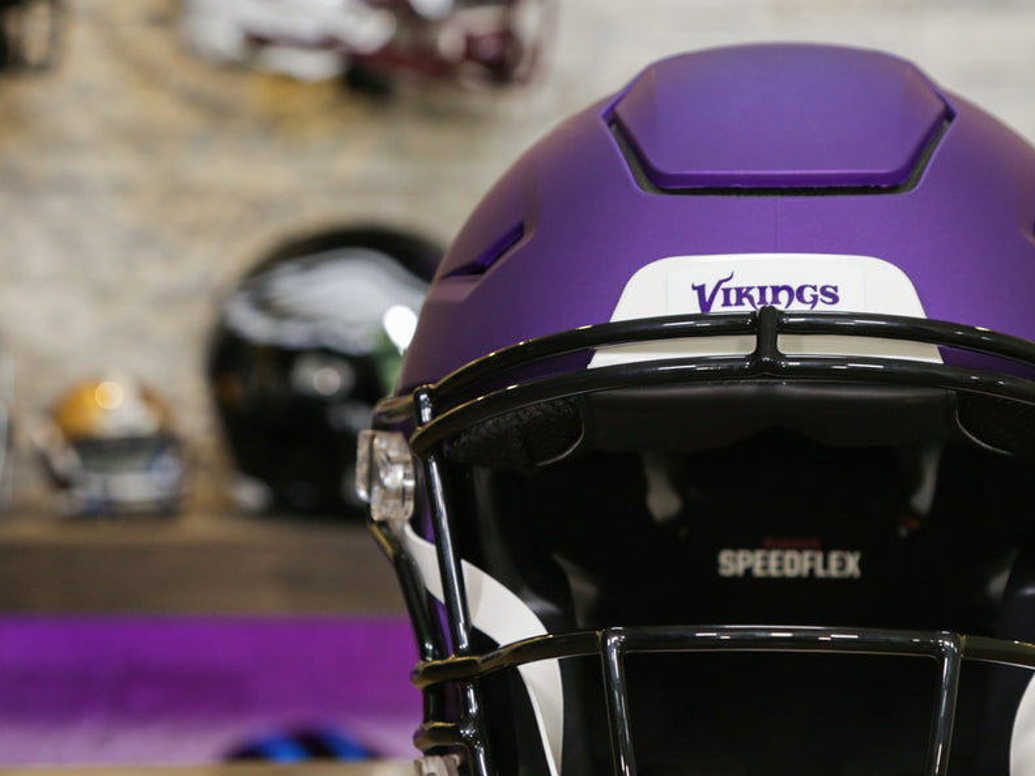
The range from the camera to the blurred gold helmet at (113, 448) is 146 cm.
The depth of the helmet shell at (787, 201) is 69 cm.
The depth of the spot at (821, 165) is 70 cm.
Comparing the spot at (51, 596) with the spot at (488, 520), the nearer to the camera is the spot at (488, 520).
The spot at (46, 743) lies at roughly 151 cm from the camera.
The estimated distance from the helmet shell at (787, 201) to the blurred gold helmet at (113, 448) is 92 cm.
